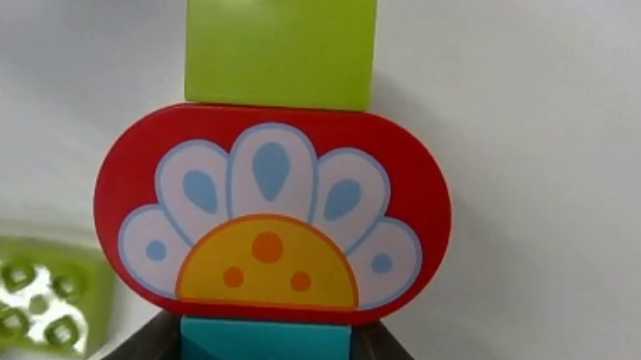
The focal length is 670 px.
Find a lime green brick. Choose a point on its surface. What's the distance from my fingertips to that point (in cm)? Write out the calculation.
Where the fingertips would meet: at (267, 317), depth: about 14.9 cm
Lime green brick: at (266, 46), depth: about 11.7 cm
Ahead = object depth - fingertip depth = 11.7 - 14.9 = -3.2 cm
Right of the fingertips: about 0.1 cm
Down from the fingertips: about -5.2 cm
Distance = sqrt(ahead^2 + right^2 + down^2) = sqrt((-3.2)^2 + 0.1^2 + (-5.2)^2) = 6.1 cm
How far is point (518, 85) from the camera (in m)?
0.198
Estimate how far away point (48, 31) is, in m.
0.206
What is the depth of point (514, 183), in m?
0.201
